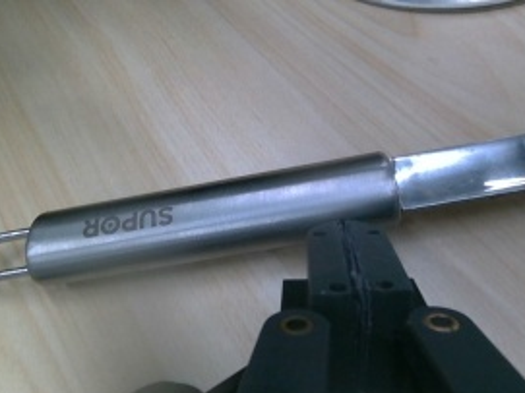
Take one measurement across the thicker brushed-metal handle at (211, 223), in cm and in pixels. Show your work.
Real size ≈ 2.0 cm
Edge pixels: (204, 183), (217, 256)
Size in pixels = √((217 − 204)² + (256 − 183)²) = 74 px
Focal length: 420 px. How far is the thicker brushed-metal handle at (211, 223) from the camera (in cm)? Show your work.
Depth = focal length × real size / size in pixels = 420 × 2.0 / 74 = 11.4 cm
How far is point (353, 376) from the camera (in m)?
0.07
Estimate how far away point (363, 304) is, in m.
0.07
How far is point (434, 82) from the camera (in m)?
0.14
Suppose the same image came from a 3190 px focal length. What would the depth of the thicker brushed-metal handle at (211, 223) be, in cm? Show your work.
Depth = focal length × real size / size in pixels = 3190 × 2.0 / 74 = 86.2 cm
